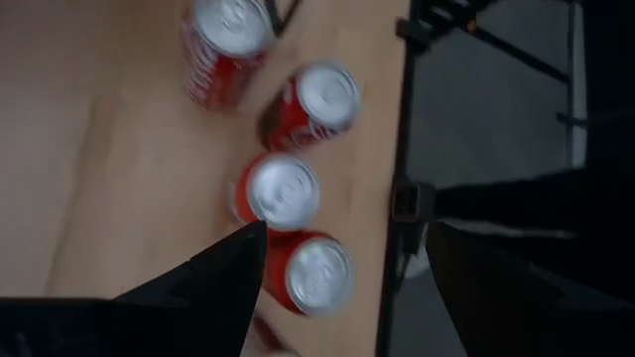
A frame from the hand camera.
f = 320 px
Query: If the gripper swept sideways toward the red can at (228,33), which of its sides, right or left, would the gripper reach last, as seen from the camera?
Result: left
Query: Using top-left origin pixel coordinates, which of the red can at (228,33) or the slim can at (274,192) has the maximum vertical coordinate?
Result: the slim can
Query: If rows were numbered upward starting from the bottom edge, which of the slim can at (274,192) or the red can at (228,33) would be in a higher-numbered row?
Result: the red can
